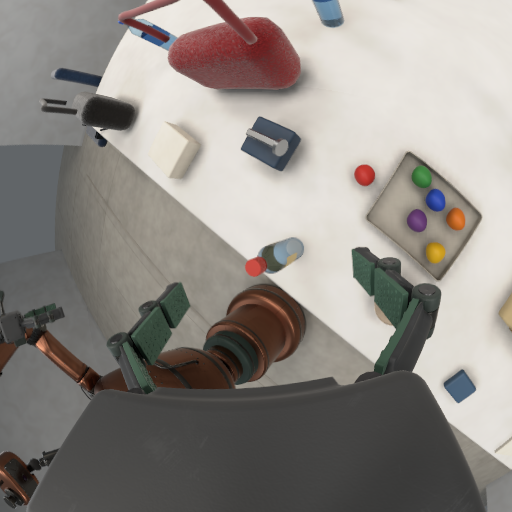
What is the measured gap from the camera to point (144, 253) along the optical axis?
202.1 cm

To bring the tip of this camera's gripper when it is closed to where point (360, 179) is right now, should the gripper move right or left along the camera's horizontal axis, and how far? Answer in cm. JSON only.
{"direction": "right", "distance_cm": 19.6}

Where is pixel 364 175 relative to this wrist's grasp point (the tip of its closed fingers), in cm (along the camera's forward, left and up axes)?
(19.6, -20.0, 17.4)

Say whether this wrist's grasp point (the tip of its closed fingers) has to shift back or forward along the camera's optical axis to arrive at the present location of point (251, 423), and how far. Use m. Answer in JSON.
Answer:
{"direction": "back", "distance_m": 0.135}

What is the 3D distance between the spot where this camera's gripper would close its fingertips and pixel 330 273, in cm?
34.9

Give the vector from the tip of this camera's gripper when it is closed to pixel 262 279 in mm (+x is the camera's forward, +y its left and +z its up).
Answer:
(1259, -35, -135)

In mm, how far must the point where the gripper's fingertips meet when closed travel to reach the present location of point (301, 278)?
361

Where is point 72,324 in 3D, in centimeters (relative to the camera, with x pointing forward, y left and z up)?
(307.9, 360.3, -134.5)

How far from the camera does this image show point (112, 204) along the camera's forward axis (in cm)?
224.0

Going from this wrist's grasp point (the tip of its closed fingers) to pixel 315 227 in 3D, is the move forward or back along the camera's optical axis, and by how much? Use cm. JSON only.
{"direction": "forward", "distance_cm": 30.6}

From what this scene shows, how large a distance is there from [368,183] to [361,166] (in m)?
0.036

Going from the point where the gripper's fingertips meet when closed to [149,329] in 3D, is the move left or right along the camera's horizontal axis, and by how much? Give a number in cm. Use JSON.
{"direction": "left", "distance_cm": 7.4}

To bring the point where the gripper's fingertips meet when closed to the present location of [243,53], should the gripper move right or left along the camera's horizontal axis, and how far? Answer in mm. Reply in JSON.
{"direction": "left", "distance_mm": 31}

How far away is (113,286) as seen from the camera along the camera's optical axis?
2.589 metres

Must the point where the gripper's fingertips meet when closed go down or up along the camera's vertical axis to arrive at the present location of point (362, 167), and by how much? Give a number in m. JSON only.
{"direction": "up", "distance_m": 0.191}

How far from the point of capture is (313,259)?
1.612 feet

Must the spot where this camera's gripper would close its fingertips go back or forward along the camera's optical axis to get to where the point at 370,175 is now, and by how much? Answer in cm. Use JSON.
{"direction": "forward", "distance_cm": 19.5}

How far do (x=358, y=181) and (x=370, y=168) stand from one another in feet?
0.122

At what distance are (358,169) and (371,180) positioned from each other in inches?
1.32

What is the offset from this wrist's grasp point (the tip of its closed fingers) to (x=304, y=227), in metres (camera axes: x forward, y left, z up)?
(0.318, -0.103, 0.084)
